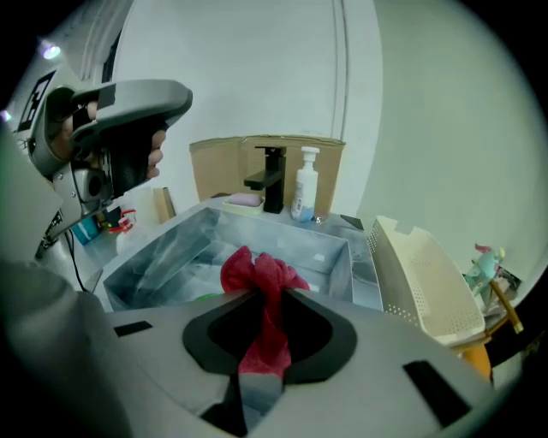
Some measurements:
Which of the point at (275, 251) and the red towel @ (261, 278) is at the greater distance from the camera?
I'd go with the point at (275, 251).
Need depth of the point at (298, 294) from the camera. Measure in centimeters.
8.7 cm from the camera.
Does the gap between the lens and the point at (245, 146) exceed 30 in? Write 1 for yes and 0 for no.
0
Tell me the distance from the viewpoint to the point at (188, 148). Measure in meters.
Approximately 0.498 m.
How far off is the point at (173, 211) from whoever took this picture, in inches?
Around 31.4 in.
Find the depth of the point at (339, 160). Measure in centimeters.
Estimated at 31.1 cm.
